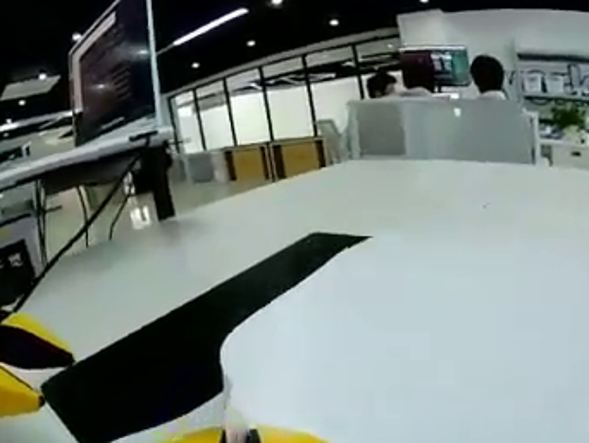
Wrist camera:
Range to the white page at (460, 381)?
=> 145 millimetres
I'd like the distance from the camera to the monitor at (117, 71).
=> 481 millimetres
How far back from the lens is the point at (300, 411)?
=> 140 millimetres
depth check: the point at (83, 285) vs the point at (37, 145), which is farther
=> the point at (37, 145)
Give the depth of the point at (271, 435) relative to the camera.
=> 93 millimetres
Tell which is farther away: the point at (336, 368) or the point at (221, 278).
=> the point at (221, 278)
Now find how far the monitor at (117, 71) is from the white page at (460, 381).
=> 573 millimetres
